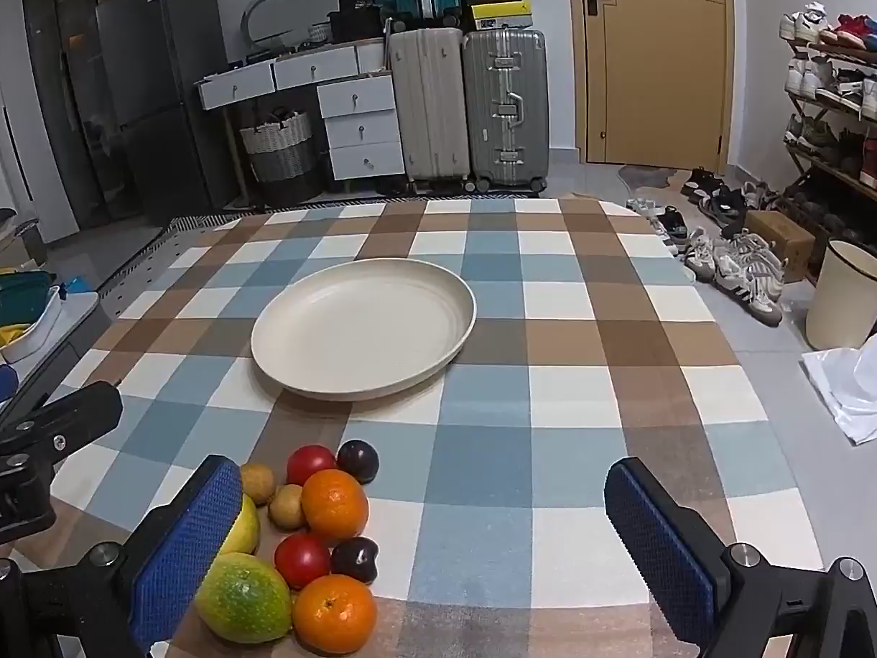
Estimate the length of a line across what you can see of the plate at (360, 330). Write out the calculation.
Actual size ≈ 19.6 cm
Edges: (254, 359), (474, 300)
Size in the image = √((474 − 254)² + (359 − 300)²) = 228 px
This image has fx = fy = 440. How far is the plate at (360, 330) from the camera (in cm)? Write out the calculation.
Depth = focal length × actual size / size in the image = 440 × 19.6 / 228 = 37.8 cm
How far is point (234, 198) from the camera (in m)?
2.185
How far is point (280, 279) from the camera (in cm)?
50.2
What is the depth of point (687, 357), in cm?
32.9
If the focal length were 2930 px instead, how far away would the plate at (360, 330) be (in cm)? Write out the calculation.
Depth = focal length × actual size / size in the image = 2930 × 19.6 / 228 = 251.9 cm
